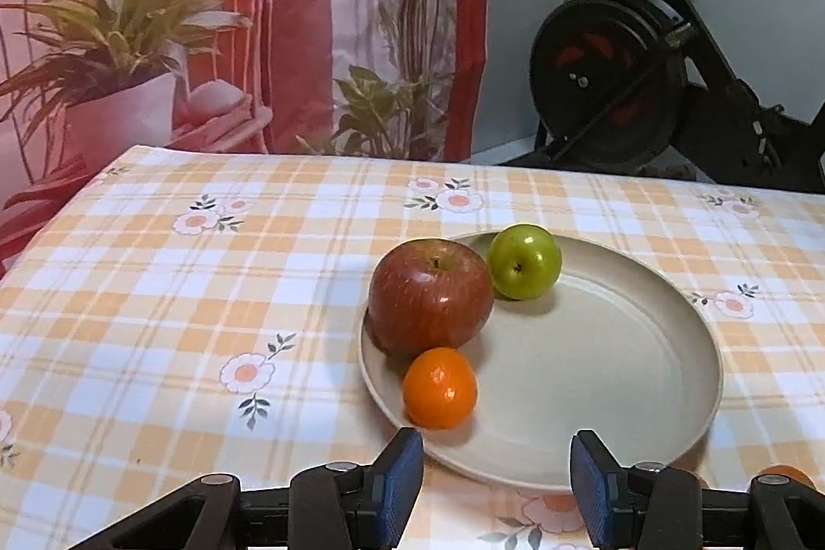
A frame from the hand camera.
Width across the orange, please.
about 4 centimeters
How far away does the orange sit from the point where this was shot?
about 26 centimeters
Can you estimate how far the red apple near (431, 294) is from the orange near (439, 387)?
about 5 centimeters
how far away is the beige plate near (626, 339) from the green apple near (525, 262)
about 8 centimeters
